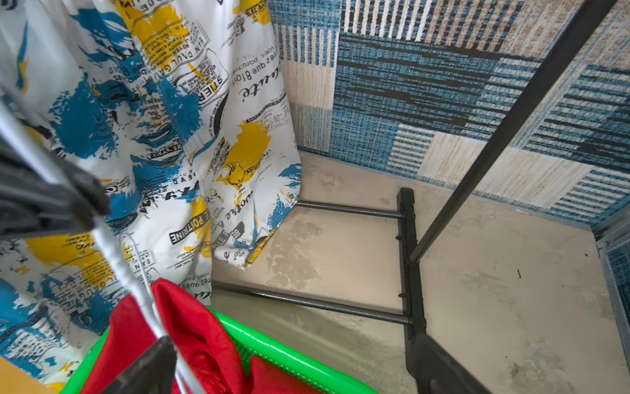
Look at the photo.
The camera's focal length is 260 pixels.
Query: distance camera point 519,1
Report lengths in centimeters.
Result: I'd say 37.6 cm.
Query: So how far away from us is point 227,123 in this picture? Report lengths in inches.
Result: Somewhere near 16.6 in.
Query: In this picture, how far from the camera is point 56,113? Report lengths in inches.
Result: 8.4 in, roughly.
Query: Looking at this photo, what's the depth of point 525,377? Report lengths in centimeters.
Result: The depth is 38.6 cm.
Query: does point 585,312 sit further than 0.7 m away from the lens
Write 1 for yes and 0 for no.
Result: 0
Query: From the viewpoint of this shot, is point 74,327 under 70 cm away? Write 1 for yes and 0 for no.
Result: 1
